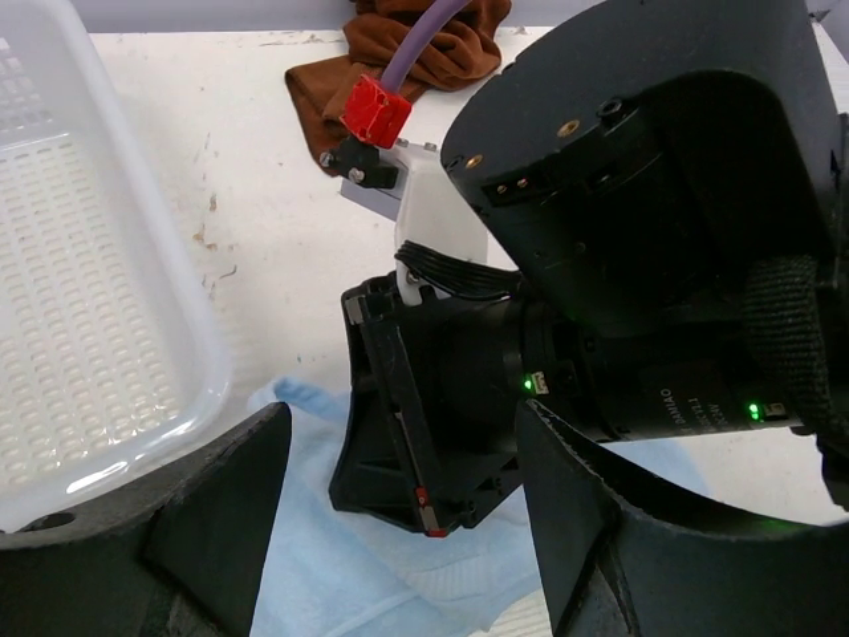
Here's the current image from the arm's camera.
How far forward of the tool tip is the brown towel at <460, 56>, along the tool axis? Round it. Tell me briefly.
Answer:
Estimated 42 cm.
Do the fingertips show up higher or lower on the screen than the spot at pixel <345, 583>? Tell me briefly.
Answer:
The fingertips are higher in the camera image.
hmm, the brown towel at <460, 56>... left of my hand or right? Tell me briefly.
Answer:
The brown towel at <460, 56>? right.
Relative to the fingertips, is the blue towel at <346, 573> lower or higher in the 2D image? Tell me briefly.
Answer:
In the 2D image, the blue towel at <346, 573> appears lower than the fingertips.
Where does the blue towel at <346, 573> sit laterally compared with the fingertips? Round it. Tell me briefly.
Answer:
Close to 5 cm to the left.
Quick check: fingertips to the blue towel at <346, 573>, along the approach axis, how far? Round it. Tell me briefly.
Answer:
Looks like 2 cm.
